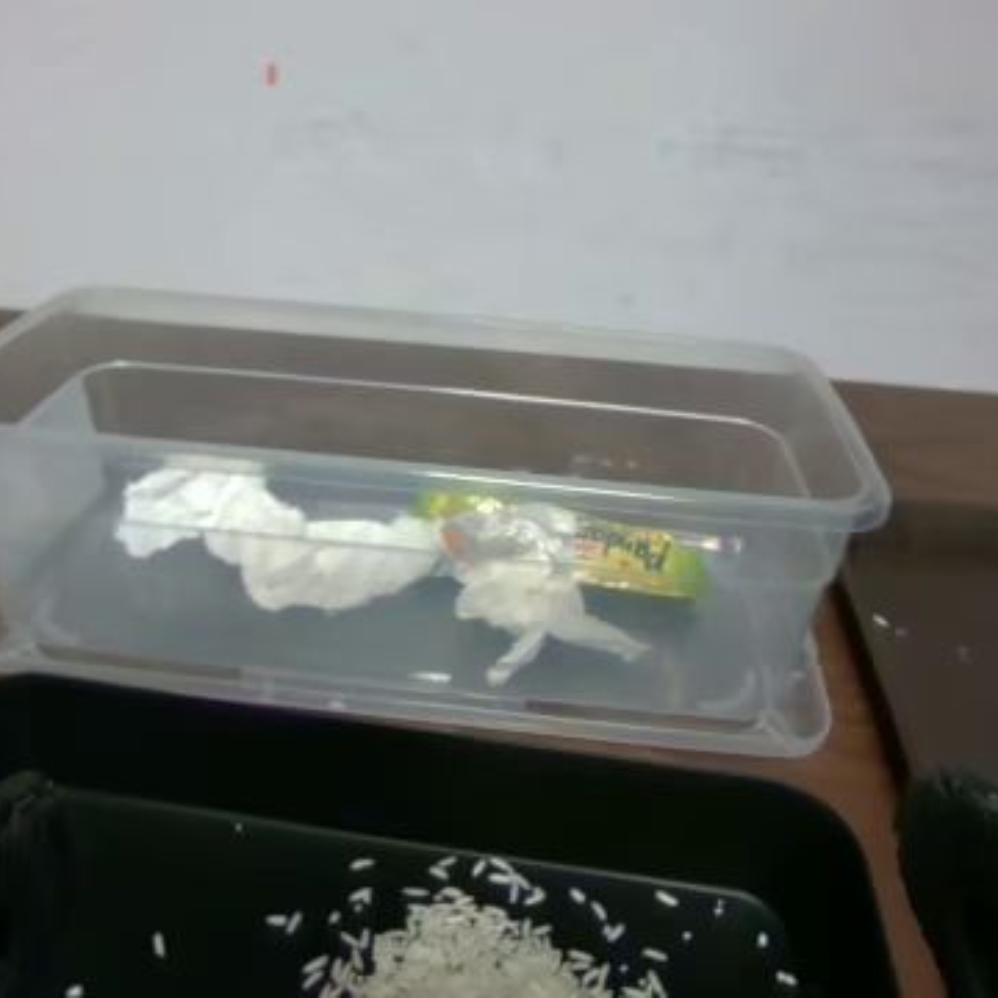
- How far must I push the gripper forward so the fingertips line up with the rice at column 475, row 955? Round it.
- 4 inches
- Gripper vs the rice at column 475, row 955 in the camera picture: move up or move down to point straight at it?
- down
